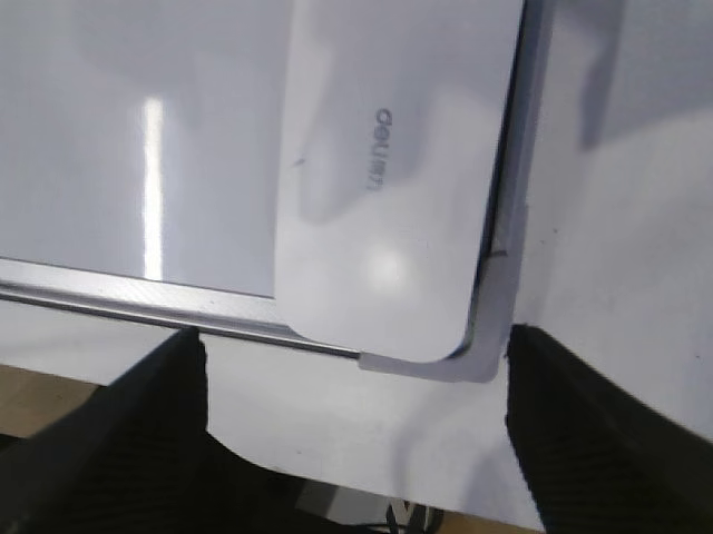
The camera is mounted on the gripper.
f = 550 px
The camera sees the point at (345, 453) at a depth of 0.234 m.
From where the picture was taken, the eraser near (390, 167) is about 0.157 m away.
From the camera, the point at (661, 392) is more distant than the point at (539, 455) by 0.093 m.
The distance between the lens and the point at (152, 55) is 0.203 m.
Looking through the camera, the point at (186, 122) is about 0.206 m away.
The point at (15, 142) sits 0.226 m from the camera.
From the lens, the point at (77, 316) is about 0.248 m away.
